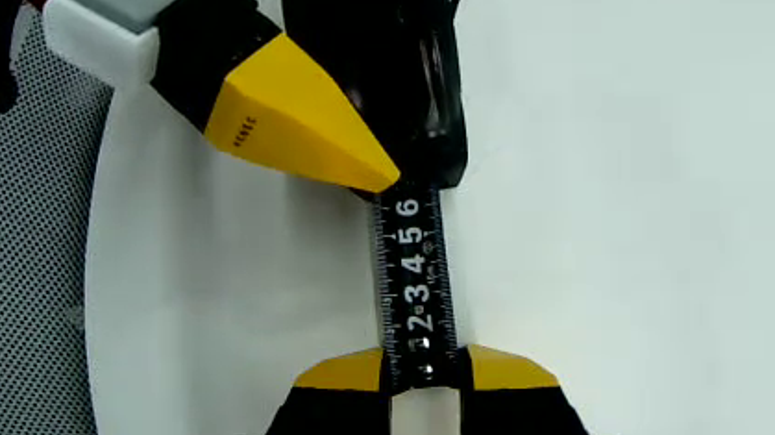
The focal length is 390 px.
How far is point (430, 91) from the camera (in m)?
0.100
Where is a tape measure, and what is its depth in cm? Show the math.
Location: (413, 285)
Edges: (378, 291), (450, 283)
Apparent size = sqrt((450 - 378)**2 + (291 - 283)**2) = 72 px
True size ~ 2.3 cm
Distance = focal length * true size / apparent size = 390 * 2.3 / 72 = 12.5 cm
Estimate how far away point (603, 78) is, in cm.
16.1
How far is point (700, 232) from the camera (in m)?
0.132
